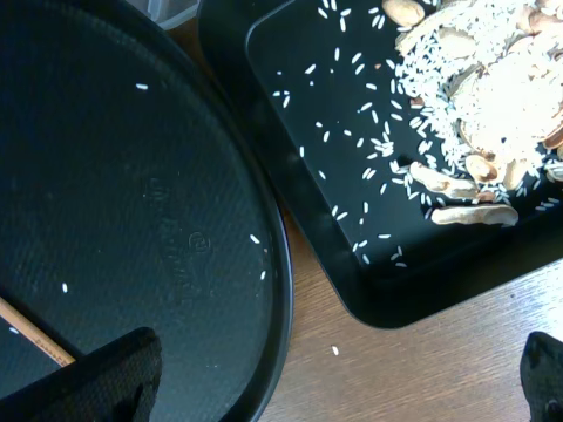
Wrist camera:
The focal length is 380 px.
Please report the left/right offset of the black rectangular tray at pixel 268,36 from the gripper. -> Left by 1.6 in.
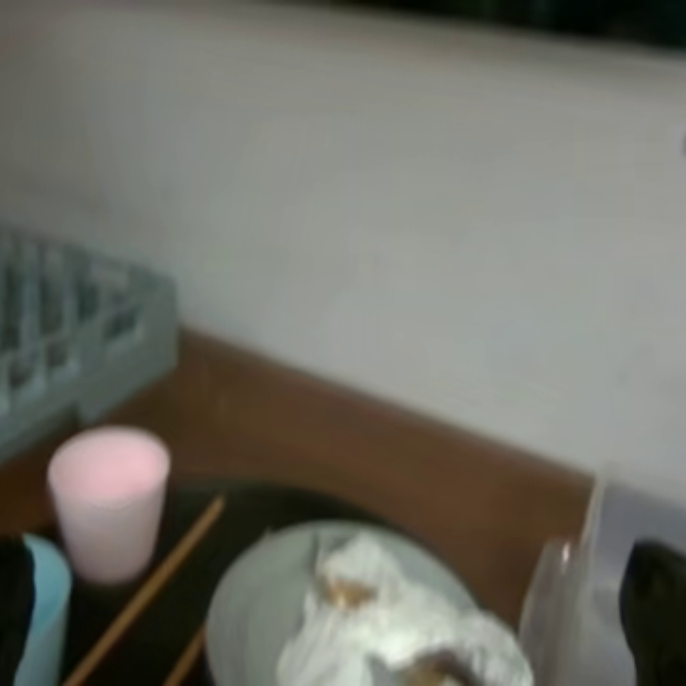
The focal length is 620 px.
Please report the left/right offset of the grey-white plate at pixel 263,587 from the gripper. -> Left by 1.8 in.
